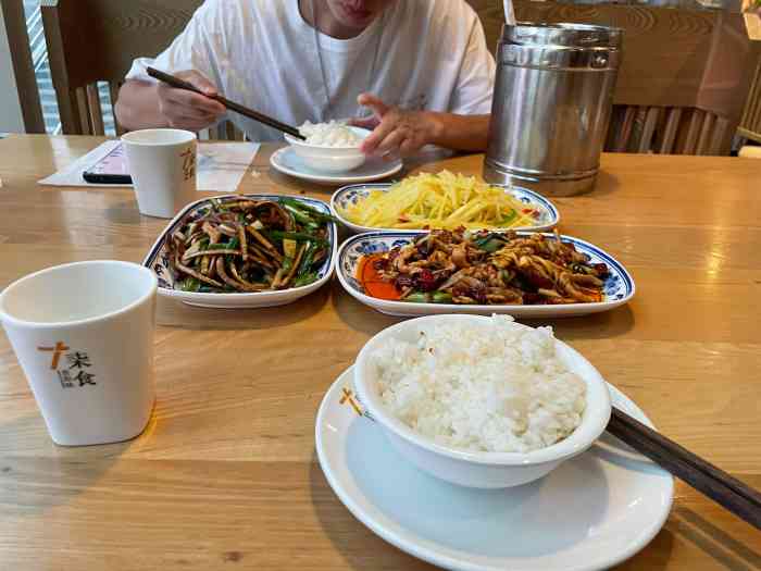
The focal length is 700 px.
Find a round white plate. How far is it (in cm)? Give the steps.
Location: (495, 521)
Edge pixels: (325, 475), (661, 524)
Size in pixels = sqrt((661 - 325)^2 + (524 - 475)^2) = 340 px
True size ≈ 15.9 cm
Distance = focal length * true size / size in pixels = 700 * 15.9 / 340 = 32.7 cm
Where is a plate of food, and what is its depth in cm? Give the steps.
Location: (481, 273)
Edge pixels: (337, 267), (633, 280)
Size in pixels = sqrt((633 - 337)^2 + (280 - 267)^2) = 296 px
True size ≈ 21.9 cm
Distance = focal length * true size / size in pixels = 700 * 21.9 / 296 = 51.8 cm
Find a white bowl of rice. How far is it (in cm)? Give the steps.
Location: (481, 397)
Edge pixels: (354, 373), (607, 421)
Size in pixels = sqrt((607 - 354)^2 + (421 - 373)^2) = 258 px
True size ≈ 12.5 cm
Distance = focal length * true size / size in pixels = 700 * 12.5 / 258 = 33.9 cm
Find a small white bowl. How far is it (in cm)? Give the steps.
Location: (481, 461)
Edge pixels: (359, 396), (594, 442)
Size in pixels = sqrt((594 - 359)^2 + (442 - 396)^2) = 239 px
True size ≈ 10.8 cm
Distance = focal length * true size / size in pixels = 700 * 10.8 / 239 = 31.6 cm
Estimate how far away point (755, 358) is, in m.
0.461
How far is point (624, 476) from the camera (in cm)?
34.3
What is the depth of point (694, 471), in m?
0.334
